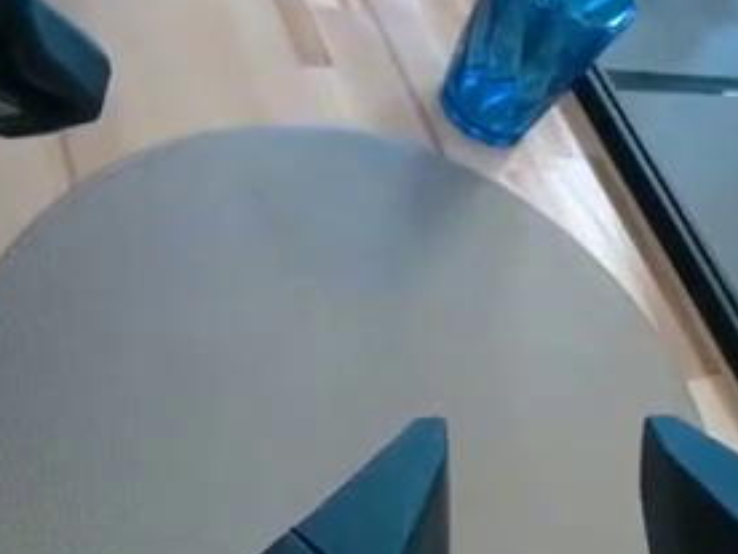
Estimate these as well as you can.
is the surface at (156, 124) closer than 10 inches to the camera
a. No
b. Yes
a
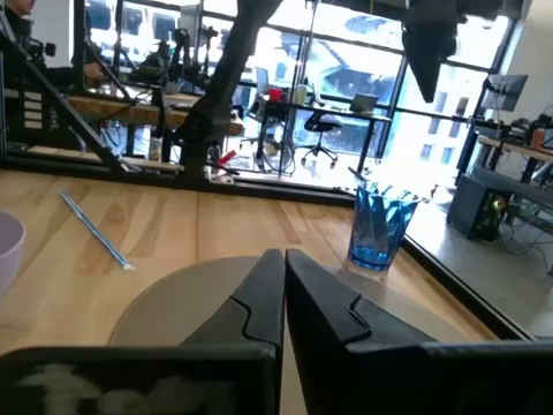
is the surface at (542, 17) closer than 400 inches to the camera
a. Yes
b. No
a
